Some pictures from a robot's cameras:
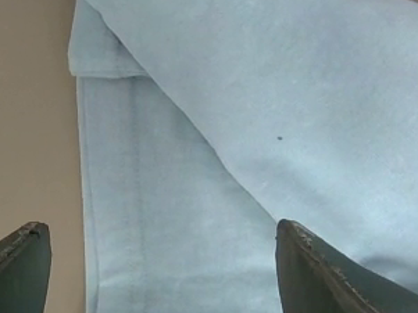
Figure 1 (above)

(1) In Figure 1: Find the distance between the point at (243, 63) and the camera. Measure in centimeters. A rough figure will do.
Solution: 21 centimeters
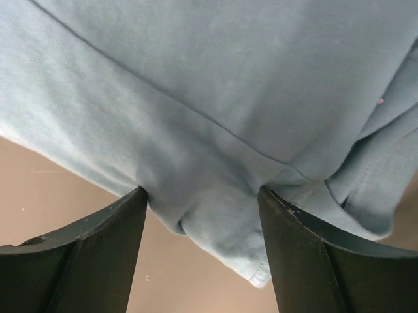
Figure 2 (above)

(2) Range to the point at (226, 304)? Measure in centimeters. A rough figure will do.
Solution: 21 centimeters
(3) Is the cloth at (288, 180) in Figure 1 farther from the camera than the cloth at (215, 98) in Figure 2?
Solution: yes
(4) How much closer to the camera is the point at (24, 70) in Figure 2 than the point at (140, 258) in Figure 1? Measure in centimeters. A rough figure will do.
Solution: 13 centimeters
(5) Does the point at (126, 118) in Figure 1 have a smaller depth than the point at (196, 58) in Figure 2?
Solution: no
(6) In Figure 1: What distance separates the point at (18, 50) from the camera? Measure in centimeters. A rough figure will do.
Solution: 24 centimeters
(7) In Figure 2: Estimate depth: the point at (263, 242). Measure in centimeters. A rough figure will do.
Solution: 16 centimeters
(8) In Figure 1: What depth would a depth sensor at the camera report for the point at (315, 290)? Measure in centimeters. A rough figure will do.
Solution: 11 centimeters
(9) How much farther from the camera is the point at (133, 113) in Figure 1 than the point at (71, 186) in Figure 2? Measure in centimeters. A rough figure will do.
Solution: 7 centimeters
